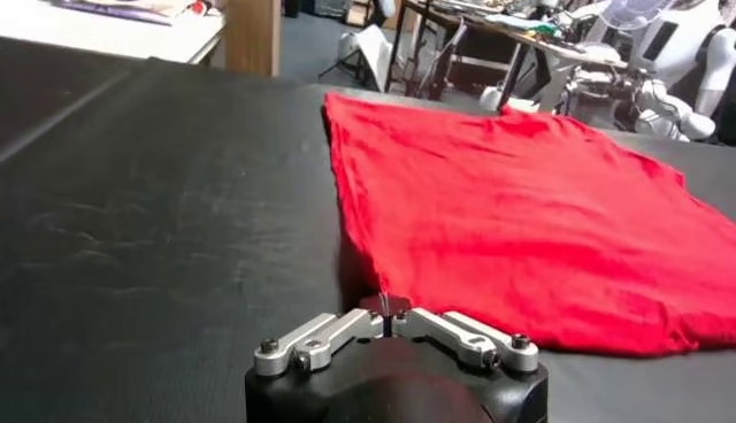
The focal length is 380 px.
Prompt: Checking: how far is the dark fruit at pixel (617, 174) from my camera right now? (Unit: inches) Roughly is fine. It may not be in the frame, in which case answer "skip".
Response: skip

Prompt: Do you have the shirt in sight?
Response: Yes

